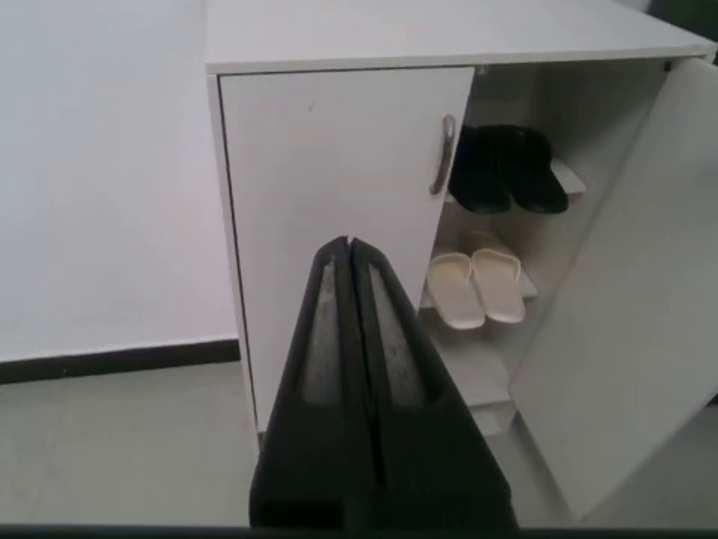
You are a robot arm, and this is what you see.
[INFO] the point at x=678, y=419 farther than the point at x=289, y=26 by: 190mm
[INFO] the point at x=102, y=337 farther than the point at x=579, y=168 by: 248mm
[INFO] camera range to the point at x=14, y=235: 808mm
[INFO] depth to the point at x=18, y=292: 885mm
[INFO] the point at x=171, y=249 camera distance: 904mm
